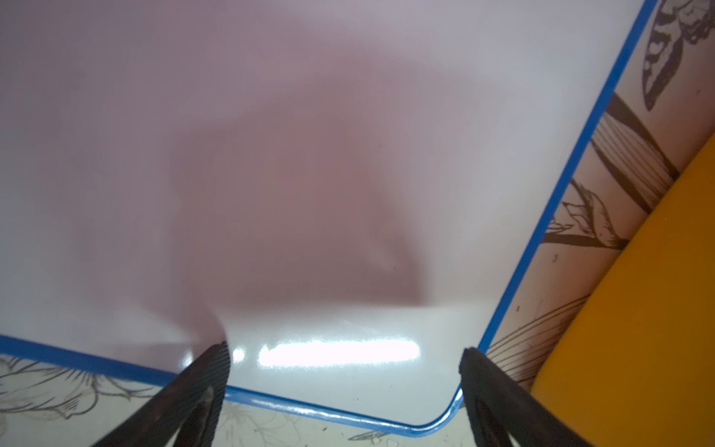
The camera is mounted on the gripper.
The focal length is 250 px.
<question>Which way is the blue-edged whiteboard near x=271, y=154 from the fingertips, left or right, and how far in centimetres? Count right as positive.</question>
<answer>-2.7</answer>
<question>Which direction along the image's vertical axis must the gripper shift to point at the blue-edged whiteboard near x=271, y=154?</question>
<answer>up</answer>
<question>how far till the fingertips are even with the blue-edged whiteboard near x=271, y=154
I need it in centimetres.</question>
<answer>2.8</answer>
